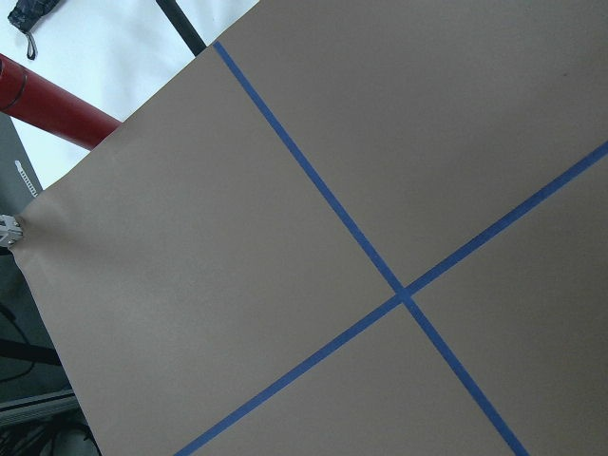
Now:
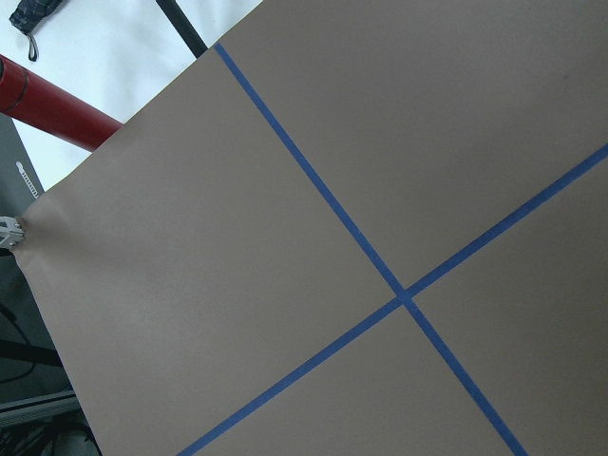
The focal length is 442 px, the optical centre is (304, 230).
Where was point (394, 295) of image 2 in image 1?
[394, 294]
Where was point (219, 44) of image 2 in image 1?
[218, 42]
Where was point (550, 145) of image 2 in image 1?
[549, 143]
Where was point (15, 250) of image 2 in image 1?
[14, 249]
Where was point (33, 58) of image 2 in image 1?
[32, 56]
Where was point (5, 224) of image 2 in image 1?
[3, 223]
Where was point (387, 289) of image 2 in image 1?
[386, 287]
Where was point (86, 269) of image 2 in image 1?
[85, 267]
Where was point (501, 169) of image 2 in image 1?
[500, 167]
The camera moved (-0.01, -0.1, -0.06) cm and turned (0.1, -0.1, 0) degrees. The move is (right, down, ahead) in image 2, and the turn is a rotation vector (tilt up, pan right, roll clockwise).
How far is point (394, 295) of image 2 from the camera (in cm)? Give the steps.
In image 1: (394, 294)
Lens distortion: small
With the camera's turn undone = (394, 294) rotated by (-0.1, 0.1, 0) degrees = (395, 295)
Parallax in x = 395 - 394 = 1 px, too small to triangulate
Depth ~ 44.8 cm
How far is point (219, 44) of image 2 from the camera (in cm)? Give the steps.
In image 1: (218, 42)
Lens distortion: small
With the camera's turn undone = (218, 42) rotated by (-0.1, 0.1, 0) degrees = (219, 43)
Parallax in y = 43 - 44 = -1 px, too small to triangulate
Depth ~ 56.7 cm
